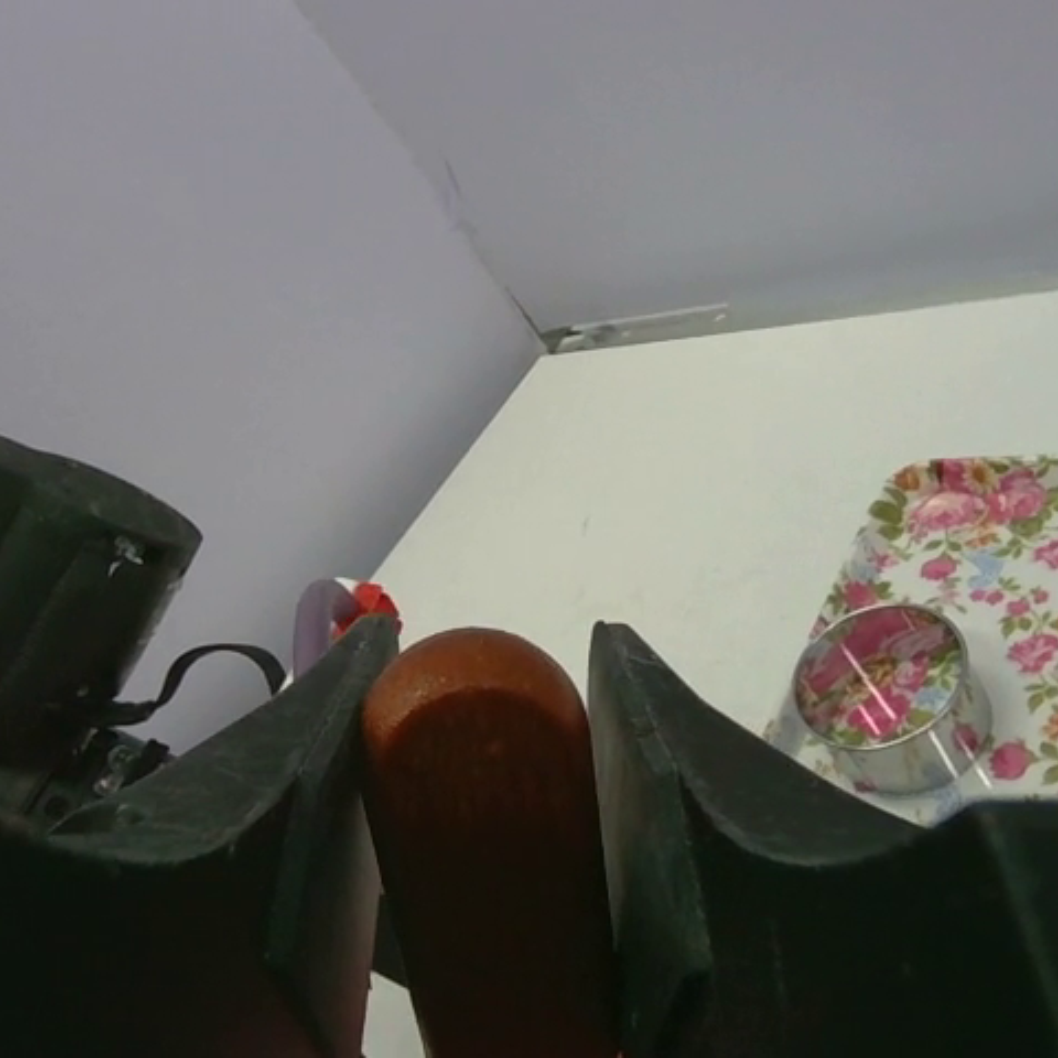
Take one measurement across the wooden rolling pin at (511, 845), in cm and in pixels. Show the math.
True size ≈ 2.4 cm
Edge pixels: (380, 860), (597, 836)
Apparent size = sqrt((597 - 380)^2 + (860 - 836)^2) = 218 px
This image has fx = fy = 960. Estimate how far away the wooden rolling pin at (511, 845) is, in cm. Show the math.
Distance = focal length * true size / apparent size = 960 * 2.4 / 218 = 10.6 cm
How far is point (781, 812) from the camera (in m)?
0.07
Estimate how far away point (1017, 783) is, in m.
0.35
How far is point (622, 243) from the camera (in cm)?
75.1
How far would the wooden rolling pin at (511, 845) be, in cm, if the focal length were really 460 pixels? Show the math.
Distance = focal length * true size / apparent size = 460 * 2.4 / 218 = 5.1 cm
